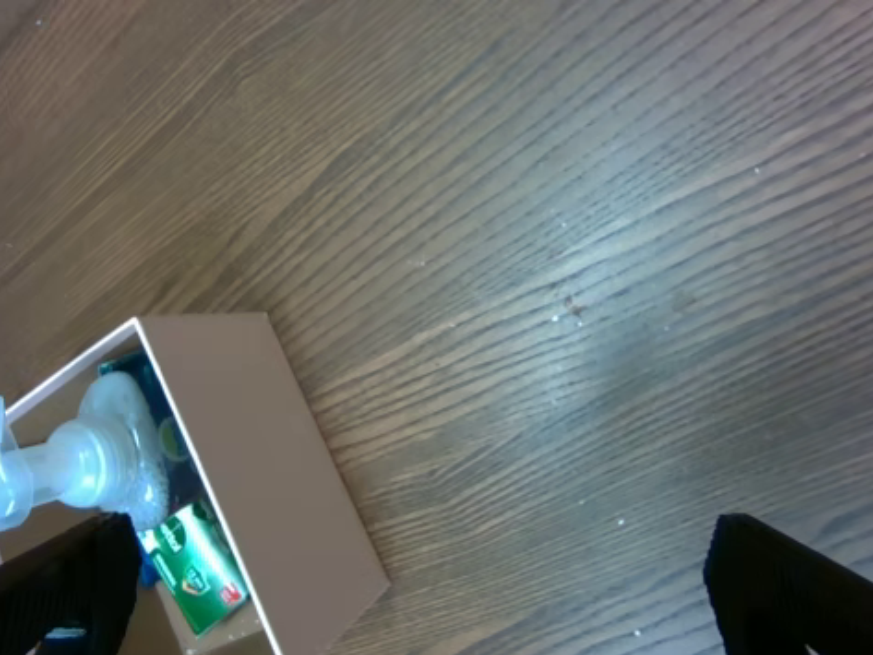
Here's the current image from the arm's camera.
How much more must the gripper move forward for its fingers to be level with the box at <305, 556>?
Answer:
Roughly 0.158 m ahead of the tips.
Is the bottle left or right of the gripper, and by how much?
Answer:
Close to 0.150 m left.
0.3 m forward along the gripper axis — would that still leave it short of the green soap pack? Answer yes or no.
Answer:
No.
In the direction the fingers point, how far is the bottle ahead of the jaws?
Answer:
About 0.152 m.
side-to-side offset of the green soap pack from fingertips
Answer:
0.143 m left, approximately.
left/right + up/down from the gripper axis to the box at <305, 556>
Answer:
It's 0.056 m left and 0.162 m down in the gripper's frame.
